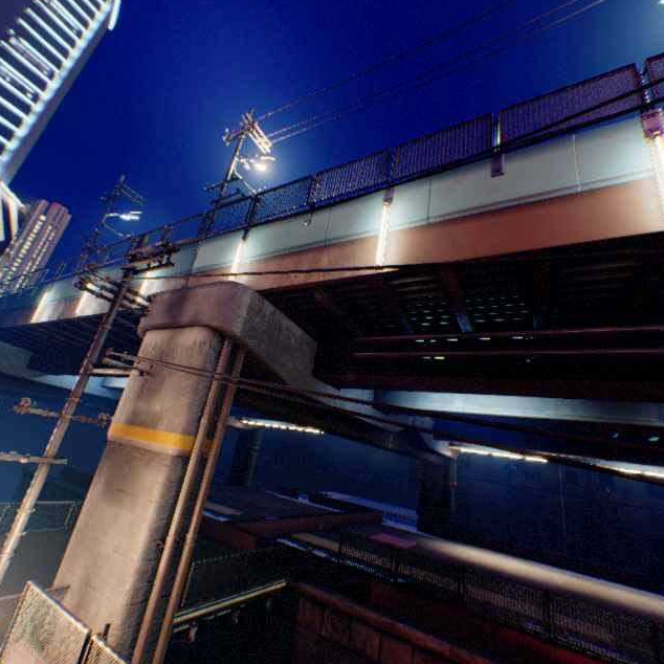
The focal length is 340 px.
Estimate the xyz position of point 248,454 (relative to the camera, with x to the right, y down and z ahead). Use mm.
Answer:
(-11300, 16510, 45536)

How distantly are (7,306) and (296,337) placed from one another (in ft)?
74.7

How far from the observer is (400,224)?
8052mm

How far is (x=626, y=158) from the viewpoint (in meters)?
5.99

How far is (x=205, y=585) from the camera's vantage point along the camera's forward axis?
1210 centimetres

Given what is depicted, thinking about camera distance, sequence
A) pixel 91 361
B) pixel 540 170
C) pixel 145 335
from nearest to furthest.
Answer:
pixel 540 170, pixel 91 361, pixel 145 335

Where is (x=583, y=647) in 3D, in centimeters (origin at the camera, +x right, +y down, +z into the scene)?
(733, 918, 979)

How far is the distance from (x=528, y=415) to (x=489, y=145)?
9.99 metres

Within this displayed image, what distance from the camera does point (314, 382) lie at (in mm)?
12093

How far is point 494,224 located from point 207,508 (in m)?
27.2

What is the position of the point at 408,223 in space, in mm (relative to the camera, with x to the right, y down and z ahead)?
(1824, -2577, 7935)

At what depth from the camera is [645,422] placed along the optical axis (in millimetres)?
11162

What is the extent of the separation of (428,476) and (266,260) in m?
30.4

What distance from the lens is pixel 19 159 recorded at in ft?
119

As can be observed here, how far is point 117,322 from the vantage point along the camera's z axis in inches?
637

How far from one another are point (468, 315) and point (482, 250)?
95.8 inches

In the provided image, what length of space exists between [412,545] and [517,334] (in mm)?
22712

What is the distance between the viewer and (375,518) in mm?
33357

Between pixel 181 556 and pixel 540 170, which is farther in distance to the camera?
pixel 181 556

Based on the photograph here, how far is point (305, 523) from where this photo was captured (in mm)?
23570

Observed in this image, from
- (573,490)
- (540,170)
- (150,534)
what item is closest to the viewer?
(540,170)

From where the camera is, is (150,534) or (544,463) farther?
(544,463)

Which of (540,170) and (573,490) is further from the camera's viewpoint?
(573,490)
